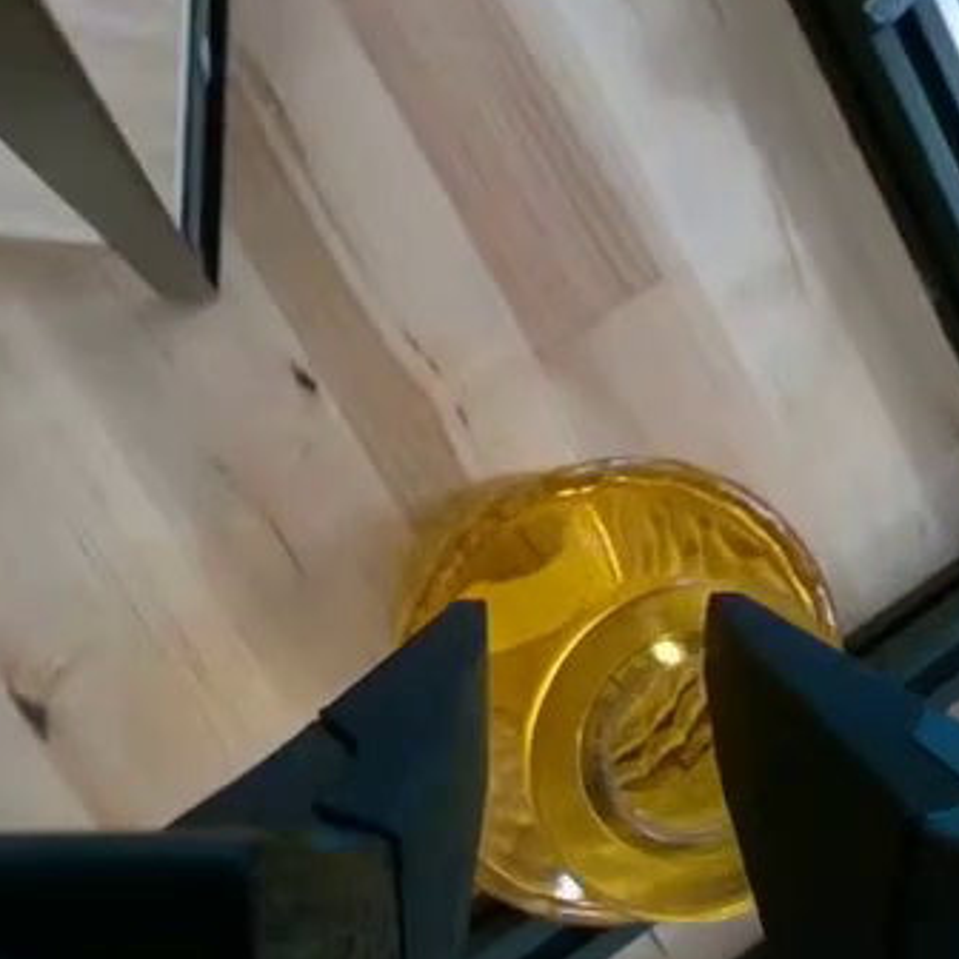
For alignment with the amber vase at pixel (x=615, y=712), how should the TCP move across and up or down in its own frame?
To line the gripper up with the amber vase at pixel (x=615, y=712) in its own frame, it should move 4 mm to the right and 20 mm down.
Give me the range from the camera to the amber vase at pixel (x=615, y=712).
The camera is 130 mm from the amber vase at pixel (x=615, y=712).
